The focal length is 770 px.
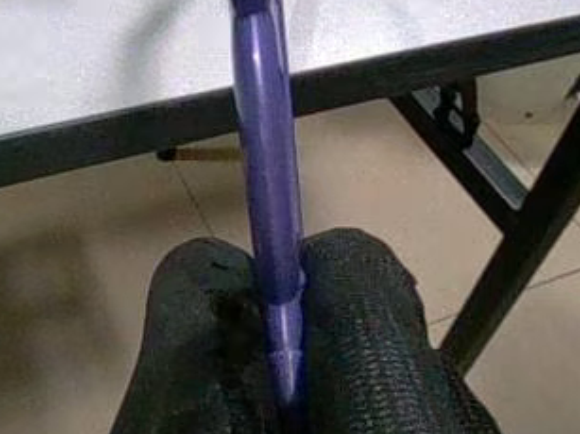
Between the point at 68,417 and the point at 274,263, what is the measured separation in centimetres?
85.2

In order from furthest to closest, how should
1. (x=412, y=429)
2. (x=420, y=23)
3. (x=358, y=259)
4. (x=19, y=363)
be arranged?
1. (x=19, y=363)
2. (x=420, y=23)
3. (x=358, y=259)
4. (x=412, y=429)

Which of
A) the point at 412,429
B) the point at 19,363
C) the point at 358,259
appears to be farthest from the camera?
the point at 19,363

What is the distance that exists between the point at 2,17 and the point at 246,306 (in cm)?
15.6

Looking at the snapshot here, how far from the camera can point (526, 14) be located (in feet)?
0.799

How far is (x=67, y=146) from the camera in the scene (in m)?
0.184

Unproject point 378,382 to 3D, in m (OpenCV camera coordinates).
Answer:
(0.008, 0.014, 0.064)

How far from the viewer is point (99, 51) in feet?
0.652

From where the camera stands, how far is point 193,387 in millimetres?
64

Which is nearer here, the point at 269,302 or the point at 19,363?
the point at 269,302

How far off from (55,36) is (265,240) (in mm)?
146

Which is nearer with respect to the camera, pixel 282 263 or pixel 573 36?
pixel 282 263

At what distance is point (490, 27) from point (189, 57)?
0.310 feet

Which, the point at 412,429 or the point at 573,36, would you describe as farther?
the point at 573,36

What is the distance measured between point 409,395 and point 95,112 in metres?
0.140

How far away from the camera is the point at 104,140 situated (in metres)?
0.188

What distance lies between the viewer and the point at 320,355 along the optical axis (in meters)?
0.070

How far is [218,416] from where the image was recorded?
6.1 centimetres

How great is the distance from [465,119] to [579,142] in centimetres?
10.3

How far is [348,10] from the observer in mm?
229

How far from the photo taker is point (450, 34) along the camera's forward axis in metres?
0.229

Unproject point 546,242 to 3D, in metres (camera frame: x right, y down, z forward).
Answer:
(0.184, 0.019, 0.554)

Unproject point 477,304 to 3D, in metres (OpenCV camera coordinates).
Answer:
(0.152, 0.073, 0.623)
